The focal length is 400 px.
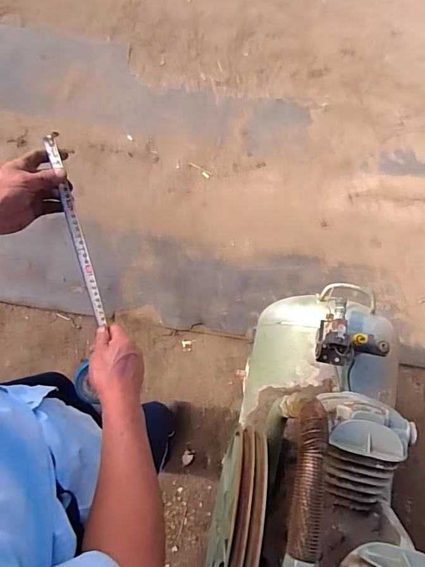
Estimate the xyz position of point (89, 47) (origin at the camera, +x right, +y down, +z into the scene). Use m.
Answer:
(-0.546, -1.049, 1.784)

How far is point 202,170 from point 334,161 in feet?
1.838

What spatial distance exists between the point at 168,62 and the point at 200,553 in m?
1.905

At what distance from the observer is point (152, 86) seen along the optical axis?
1.749m

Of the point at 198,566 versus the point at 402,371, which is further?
the point at 402,371

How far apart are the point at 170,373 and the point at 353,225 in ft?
3.012

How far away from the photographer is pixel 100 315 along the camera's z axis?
2.014 feet

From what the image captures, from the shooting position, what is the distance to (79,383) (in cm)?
58.2

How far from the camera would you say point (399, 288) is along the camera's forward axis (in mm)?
1544

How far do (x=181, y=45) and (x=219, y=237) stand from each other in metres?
0.915

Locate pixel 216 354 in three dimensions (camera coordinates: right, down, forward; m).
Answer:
(0.015, 0.255, 1.452)

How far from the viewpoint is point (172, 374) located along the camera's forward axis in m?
1.443

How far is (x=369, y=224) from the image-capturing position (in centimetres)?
160.6

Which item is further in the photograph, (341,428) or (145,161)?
(145,161)

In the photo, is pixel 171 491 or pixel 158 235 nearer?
pixel 171 491

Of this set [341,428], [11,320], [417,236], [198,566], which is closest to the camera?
[341,428]

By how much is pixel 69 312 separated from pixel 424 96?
1.757m

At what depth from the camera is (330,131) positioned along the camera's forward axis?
172.3 cm

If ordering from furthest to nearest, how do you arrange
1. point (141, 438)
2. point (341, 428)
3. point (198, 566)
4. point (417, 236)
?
point (417, 236) > point (198, 566) > point (341, 428) > point (141, 438)

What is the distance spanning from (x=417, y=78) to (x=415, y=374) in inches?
51.78

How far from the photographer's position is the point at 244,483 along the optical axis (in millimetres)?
616

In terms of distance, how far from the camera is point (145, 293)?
1.509 metres

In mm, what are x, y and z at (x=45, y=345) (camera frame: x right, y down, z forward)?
(-593, 221, 1425)
